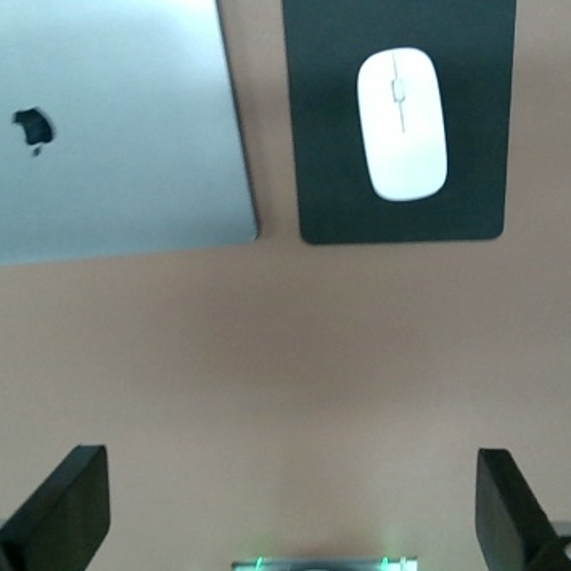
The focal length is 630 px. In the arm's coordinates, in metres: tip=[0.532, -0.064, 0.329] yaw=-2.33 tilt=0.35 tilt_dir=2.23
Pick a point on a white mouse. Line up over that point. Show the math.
White mouse: at (398, 84)
Going straight down, the gripper lands at: (341, 122)
Gap right in the image ≈ 0.040 m
Gap up in the image ≈ 0.030 m
Image right, in the arm's axes = (cos(yaw), sin(yaw)) = (cos(-2.33), sin(-2.33)) = (-0.688, -0.725)
Image up, in the arm's axes = (-sin(yaw), cos(yaw)) = (0.725, -0.688)
Move = gap right · image right + gap up · image up = 0.040 · (-0.688, -0.725) + 0.030 · (0.725, -0.688) = (-0.006, -0.050) m
Goal = tip + move = (0.532, -0.064) + (-0.006, -0.050) = (0.526, -0.114) m
Length of the move = √((-0.006)² + (-0.050)²) = 0.050 m
Lined up before the move (within 0.02 m)? 0.050 ≥ 0.02, so no
